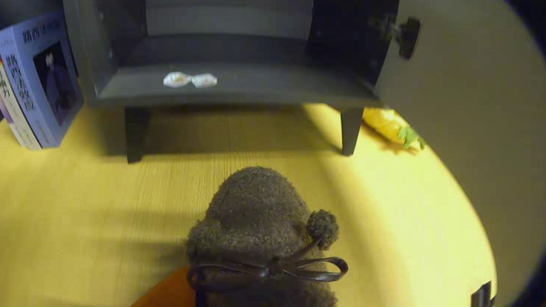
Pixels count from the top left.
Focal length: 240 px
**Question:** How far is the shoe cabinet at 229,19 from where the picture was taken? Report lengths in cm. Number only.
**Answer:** 42.8

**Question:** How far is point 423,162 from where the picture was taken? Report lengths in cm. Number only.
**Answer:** 41.4

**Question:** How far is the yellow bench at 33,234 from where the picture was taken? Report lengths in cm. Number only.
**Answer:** 15.5

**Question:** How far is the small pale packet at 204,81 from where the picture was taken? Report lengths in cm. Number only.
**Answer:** 23.6

